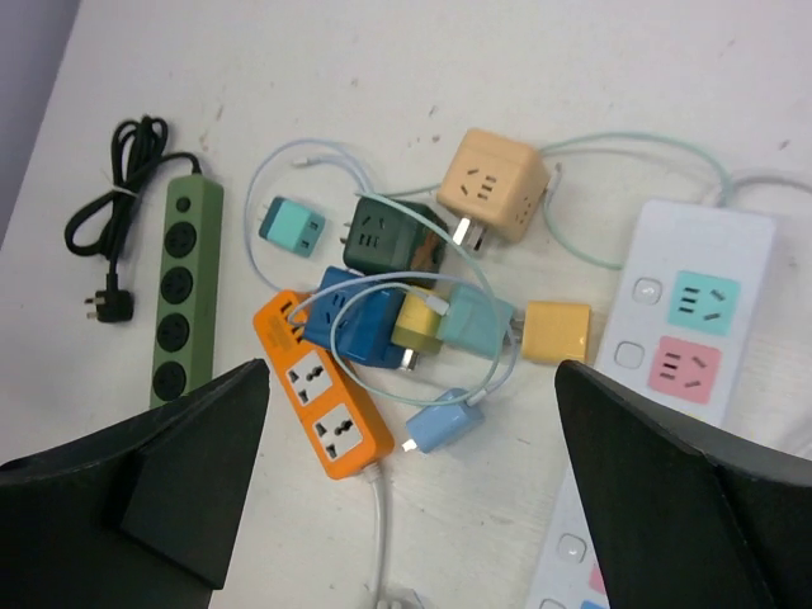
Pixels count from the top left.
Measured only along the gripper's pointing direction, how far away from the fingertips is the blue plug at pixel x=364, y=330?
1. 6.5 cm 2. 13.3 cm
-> 2
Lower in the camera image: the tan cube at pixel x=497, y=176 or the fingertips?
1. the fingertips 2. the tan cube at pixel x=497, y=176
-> 1
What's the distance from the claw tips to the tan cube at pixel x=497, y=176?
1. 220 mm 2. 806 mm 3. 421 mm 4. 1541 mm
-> 1
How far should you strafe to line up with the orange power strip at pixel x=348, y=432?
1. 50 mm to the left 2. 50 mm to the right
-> 1
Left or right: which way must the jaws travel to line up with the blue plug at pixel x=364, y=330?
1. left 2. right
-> 1
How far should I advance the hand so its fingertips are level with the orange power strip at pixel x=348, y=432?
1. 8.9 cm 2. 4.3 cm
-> 1
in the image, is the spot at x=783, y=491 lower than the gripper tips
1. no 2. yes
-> 2
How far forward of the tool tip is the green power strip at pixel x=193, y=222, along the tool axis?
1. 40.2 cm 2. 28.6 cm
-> 2
